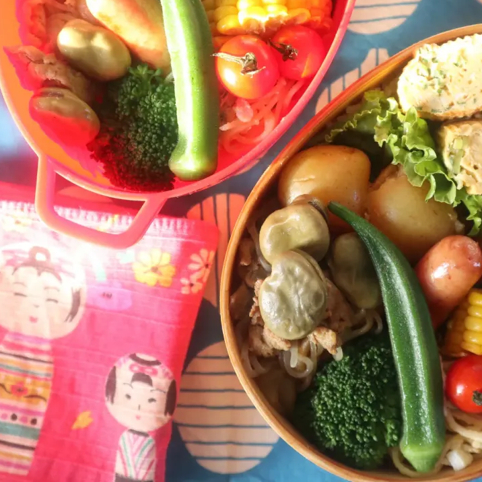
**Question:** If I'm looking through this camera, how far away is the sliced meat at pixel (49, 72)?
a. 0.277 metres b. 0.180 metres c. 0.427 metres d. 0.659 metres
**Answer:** a. 0.277 metres

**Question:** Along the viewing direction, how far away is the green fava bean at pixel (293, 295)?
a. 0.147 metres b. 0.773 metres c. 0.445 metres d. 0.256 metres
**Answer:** d. 0.256 metres

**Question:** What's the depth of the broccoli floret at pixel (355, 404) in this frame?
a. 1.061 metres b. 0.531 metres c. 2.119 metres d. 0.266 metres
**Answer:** d. 0.266 metres

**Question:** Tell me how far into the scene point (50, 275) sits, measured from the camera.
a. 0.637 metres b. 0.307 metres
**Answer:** b. 0.307 metres

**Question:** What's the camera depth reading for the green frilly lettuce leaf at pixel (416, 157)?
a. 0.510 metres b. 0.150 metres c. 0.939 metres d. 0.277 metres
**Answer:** d. 0.277 metres

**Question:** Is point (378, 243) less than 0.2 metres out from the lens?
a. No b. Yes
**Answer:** a. No

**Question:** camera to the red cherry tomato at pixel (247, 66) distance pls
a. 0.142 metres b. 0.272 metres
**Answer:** b. 0.272 metres

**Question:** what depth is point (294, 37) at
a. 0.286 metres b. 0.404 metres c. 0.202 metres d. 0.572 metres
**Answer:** a. 0.286 metres

